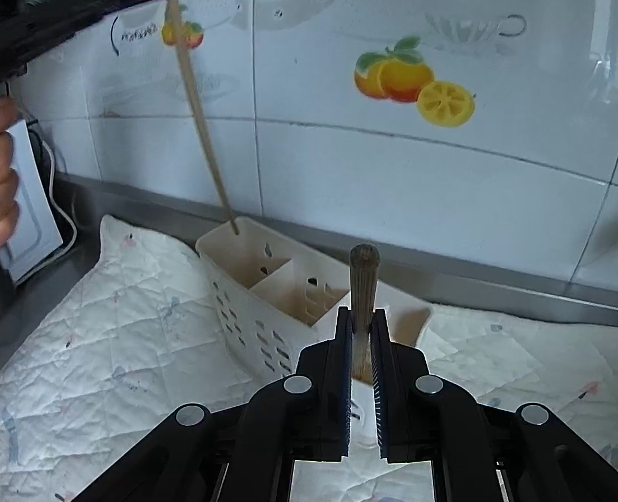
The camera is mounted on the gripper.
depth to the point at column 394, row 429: 2.5 inches.
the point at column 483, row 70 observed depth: 8.2 inches.
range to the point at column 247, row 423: 2.5 inches.
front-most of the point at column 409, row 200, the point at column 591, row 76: The point at column 591, row 76.
